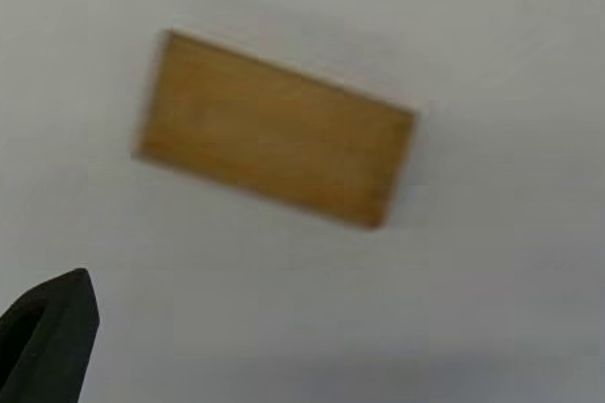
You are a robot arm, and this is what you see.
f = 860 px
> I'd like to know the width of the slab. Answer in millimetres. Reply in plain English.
roughly 29 mm
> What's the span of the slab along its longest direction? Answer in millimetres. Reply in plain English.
60 mm or so.
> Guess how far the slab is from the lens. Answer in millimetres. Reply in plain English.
I'd say 204 mm.
